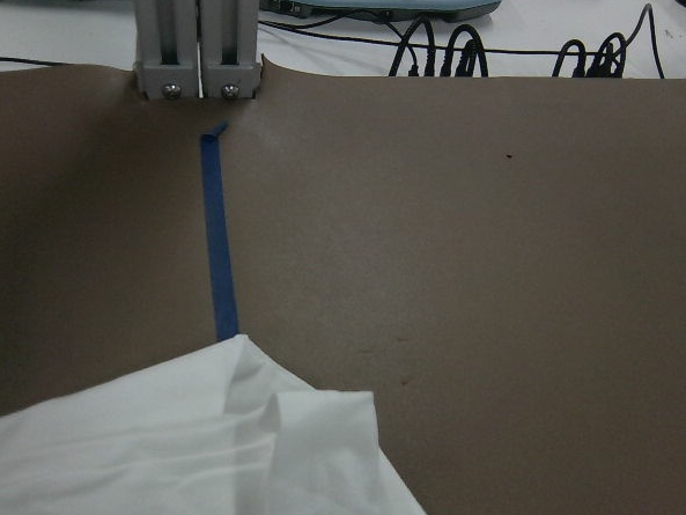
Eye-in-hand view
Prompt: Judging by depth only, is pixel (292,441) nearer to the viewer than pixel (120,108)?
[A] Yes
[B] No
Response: A

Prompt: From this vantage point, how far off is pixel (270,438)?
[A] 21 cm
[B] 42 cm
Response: A

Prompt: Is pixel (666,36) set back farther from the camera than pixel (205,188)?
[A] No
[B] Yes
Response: B

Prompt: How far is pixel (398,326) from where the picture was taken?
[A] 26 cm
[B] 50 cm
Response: A

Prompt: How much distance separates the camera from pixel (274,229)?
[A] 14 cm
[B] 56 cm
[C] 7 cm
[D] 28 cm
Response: D

